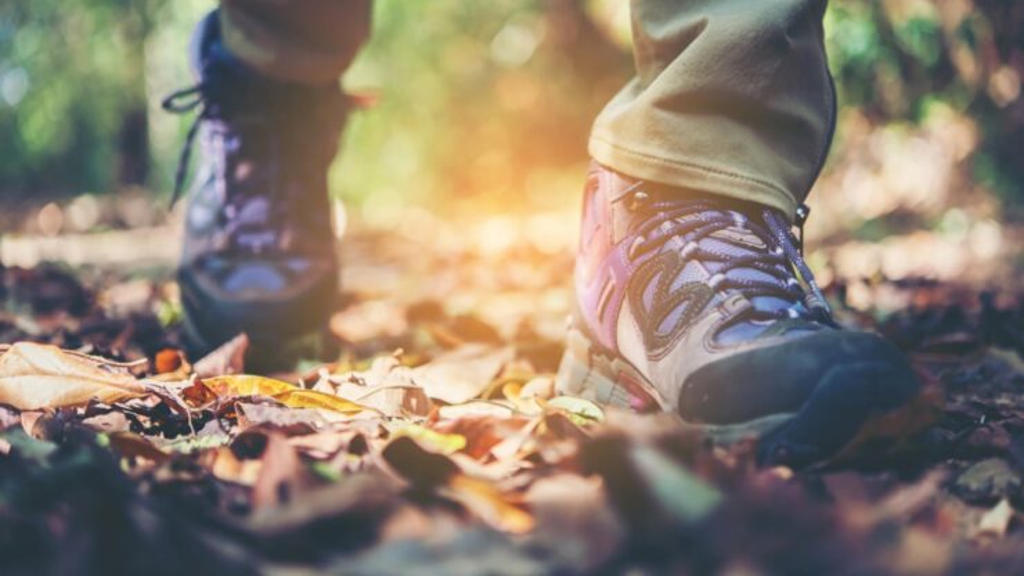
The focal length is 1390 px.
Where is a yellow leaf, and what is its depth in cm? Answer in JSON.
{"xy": [280, 392], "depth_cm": 79.1}
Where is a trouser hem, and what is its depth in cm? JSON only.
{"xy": [691, 175], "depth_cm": 79.5}
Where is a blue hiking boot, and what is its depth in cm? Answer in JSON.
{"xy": [720, 326], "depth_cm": 73.8}
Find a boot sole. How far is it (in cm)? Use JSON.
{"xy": [767, 428], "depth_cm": 69.2}
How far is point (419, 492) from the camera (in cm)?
64.5
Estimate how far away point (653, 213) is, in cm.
80.5
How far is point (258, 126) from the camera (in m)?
0.999
